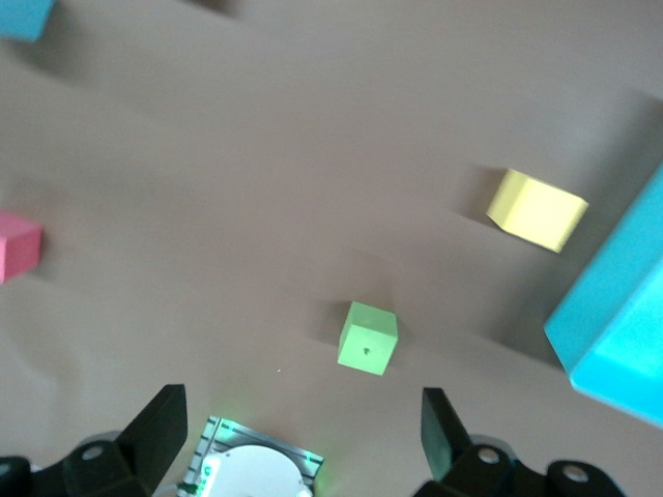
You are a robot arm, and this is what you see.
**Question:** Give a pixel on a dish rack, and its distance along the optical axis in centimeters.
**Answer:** not in this picture

**Question:** Find a blue block. Give the pixel, then the depth in centimeters.
**Answer:** (23,17), 41.1 centimetres

